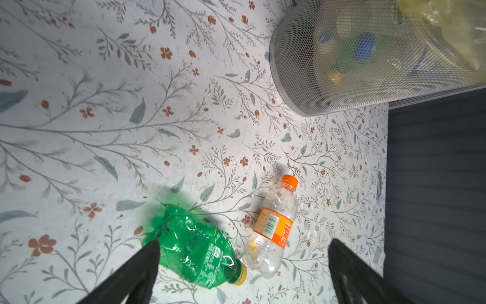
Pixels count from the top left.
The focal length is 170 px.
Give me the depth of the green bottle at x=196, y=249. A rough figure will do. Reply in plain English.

From the viewpoint of this photo, the green bottle at x=196, y=249 is 8 inches away.

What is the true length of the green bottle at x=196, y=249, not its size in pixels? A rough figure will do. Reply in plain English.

The estimated length of the green bottle at x=196, y=249 is 6 inches.

